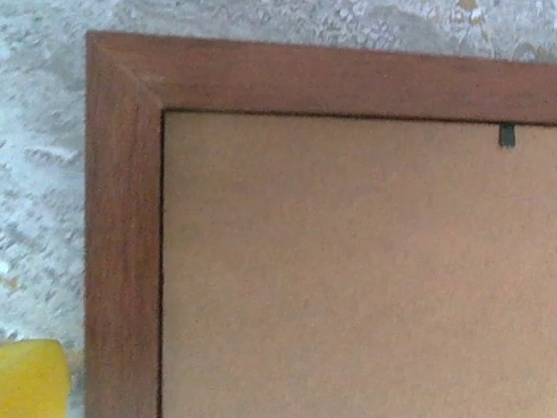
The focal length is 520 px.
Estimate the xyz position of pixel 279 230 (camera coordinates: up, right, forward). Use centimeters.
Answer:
(-0.5, 0.1, 13.2)

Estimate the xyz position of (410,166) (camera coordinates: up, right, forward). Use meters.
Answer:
(0.012, 0.035, 0.136)

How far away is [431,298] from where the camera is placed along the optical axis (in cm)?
14.2

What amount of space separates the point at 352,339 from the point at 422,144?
55 millimetres

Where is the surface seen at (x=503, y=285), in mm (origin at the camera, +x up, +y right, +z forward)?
(-22, 65, 146)

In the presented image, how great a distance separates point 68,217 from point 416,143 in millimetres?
89

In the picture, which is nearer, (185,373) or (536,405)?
(185,373)

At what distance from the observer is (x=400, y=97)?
0.403 ft

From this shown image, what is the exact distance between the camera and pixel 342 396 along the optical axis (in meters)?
0.140

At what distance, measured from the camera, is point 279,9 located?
128mm

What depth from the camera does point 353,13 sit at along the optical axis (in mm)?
131

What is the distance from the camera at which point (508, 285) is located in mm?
146

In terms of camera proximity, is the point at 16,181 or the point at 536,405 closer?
the point at 16,181

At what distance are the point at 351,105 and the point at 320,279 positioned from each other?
0.046 meters

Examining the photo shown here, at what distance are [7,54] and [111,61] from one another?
27mm

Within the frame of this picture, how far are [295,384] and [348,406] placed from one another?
0.65 inches

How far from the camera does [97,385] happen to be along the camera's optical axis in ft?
0.385

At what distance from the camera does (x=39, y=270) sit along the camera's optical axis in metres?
0.126

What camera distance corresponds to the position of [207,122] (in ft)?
0.412

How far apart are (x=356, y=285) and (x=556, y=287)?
0.063 metres
